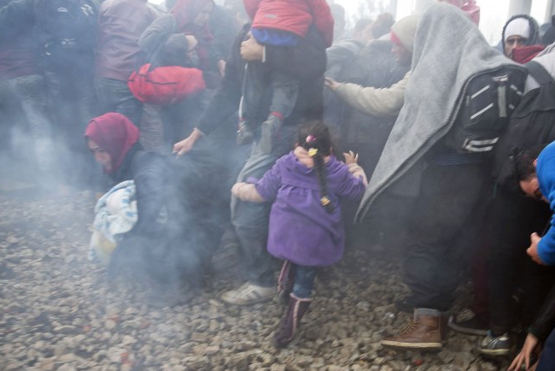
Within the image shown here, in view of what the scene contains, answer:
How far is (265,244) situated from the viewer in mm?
3640

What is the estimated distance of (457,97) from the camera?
2690mm

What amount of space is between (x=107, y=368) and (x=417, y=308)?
2115 millimetres

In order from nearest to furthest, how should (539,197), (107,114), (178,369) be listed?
(539,197) < (178,369) < (107,114)

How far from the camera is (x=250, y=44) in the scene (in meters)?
3.57

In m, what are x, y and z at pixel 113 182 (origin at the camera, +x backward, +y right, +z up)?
(-5.09, -1.87, 0.03)

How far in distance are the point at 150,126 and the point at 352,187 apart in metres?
2.97

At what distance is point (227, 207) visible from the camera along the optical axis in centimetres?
427

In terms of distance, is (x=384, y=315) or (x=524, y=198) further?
(x=384, y=315)

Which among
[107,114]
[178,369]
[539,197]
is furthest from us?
[107,114]

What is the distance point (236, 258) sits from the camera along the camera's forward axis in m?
4.28

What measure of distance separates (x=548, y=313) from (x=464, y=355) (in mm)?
822

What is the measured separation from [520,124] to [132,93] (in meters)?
4.14

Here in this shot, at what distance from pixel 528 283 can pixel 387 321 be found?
1.02m

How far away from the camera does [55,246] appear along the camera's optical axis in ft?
15.3

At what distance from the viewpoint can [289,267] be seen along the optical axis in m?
3.47

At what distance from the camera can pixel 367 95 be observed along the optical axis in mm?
3515

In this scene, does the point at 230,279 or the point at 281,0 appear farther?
the point at 230,279

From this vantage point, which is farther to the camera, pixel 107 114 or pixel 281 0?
pixel 107 114

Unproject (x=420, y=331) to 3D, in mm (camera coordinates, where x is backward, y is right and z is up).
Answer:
(-2950, 918, -936)

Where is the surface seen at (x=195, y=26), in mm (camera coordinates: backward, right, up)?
(-5452, -997, 1924)

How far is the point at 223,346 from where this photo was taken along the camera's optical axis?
3.28 meters

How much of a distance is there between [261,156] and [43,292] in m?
2.21
